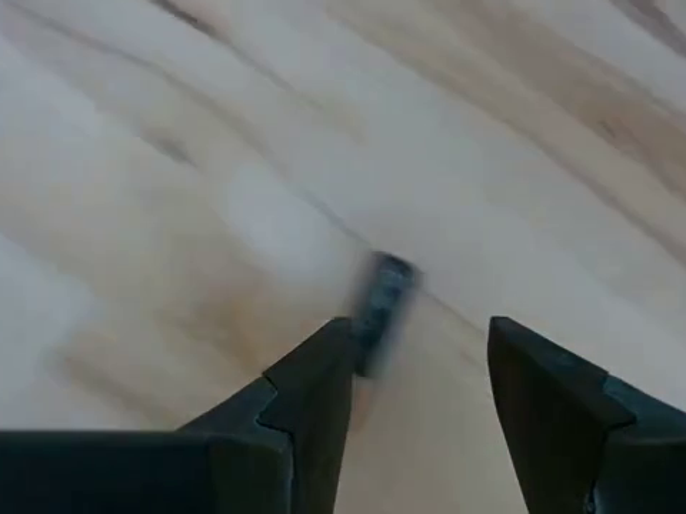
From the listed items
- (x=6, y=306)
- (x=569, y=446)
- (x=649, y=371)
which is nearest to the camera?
(x=569, y=446)

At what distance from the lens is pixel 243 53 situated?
143 mm

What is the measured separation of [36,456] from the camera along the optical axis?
3.6 centimetres

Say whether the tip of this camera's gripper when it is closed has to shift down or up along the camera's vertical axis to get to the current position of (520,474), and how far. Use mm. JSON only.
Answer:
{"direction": "down", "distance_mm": 22}

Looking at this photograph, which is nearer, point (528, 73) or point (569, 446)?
point (569, 446)

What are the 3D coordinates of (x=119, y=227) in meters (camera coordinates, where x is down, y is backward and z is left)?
(-0.008, -0.133, 0.062)

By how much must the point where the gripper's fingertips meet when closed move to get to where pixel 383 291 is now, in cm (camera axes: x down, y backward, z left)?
(-0.9, -2.5, 0.6)

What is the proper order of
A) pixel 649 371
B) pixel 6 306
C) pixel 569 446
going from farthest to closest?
pixel 649 371, pixel 6 306, pixel 569 446

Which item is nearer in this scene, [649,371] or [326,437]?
[326,437]

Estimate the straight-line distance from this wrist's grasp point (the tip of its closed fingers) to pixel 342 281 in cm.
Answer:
3.7

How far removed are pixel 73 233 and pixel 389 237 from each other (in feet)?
0.290

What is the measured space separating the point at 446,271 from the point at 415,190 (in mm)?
27

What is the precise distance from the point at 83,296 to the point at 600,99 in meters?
0.176

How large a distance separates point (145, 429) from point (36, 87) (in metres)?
0.099

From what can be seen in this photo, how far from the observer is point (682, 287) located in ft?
0.500

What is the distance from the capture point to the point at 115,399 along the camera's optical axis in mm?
127

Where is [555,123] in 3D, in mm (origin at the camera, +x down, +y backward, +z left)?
(-46, -153, -73)

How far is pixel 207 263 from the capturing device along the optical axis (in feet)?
0.441

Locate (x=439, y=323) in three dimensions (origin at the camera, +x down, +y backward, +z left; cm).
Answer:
(2.0, -14.0, -3.0)

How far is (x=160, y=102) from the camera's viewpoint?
0.138m

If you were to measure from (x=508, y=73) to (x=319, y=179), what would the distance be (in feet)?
0.246

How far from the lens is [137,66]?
13.8cm

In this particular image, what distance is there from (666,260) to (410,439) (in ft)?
0.355

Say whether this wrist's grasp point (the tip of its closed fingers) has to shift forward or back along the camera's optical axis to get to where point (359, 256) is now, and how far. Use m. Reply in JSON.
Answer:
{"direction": "forward", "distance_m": 0.032}

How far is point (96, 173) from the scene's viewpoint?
0.133m

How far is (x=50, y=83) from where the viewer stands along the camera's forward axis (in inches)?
5.31
